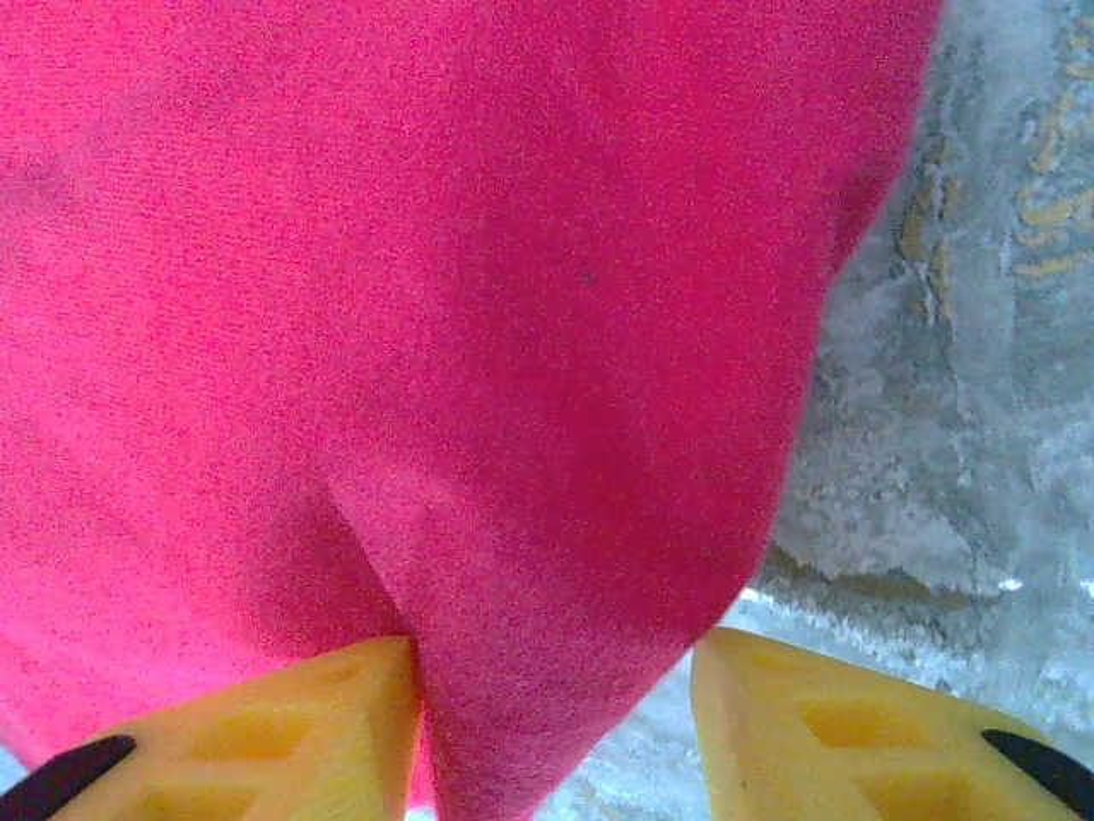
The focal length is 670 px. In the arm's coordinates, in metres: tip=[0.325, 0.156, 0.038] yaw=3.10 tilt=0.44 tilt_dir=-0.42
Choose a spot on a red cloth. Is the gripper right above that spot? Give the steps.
Red cloth: pixel (412, 308)
Spot straight below the gripper: (556, 664)
Offset right in the picture ≈ -0.021 m
Offset up in the picture ≈ 0.049 m
Picture right, in the arm's axes = (cos(yaw), sin(yaw)) = (cos(3.10), sin(3.10)) = (-0.999, 0.042)
Picture up, in the arm's axes = (-sin(yaw), cos(yaw)) = (-0.042, -0.999)
Move = offset right · picture right + offset up · picture up = -0.021 · (-0.999, 0.042) + 0.049 · (-0.042, -0.999) = (0.019, -0.050) m
Goal = tip + move = (0.325, 0.156) + (0.019, -0.050) = (0.344, 0.106) m
Length of the move = √(0.019² + (-0.050)²) = 0.053 m
Lined up (within 0.02 m)? 0.053 ≥ 0.02, so no
